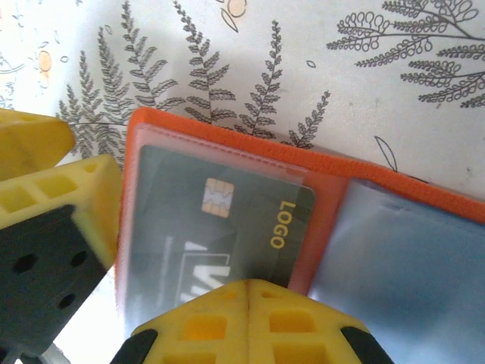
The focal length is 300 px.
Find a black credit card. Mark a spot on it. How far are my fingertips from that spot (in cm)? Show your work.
Where the fingertips would meet: pixel (248, 294), depth ≈ 9.3 cm
Black credit card: pixel (214, 224), depth ≈ 9.2 cm
Forward = object depth - fingertip depth = 9.2 - 9.3 = -0.1 cm
Right of the fingertips ≈ -1.0 cm
Down from the fingertips ≈ -2.3 cm
Distance = √(forward² + right² + down²) = √((-0.1)² + (-1.0)² + (-2.3)²) = 2.5 cm
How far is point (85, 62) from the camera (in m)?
0.144
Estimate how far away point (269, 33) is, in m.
0.094
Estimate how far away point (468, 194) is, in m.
0.074
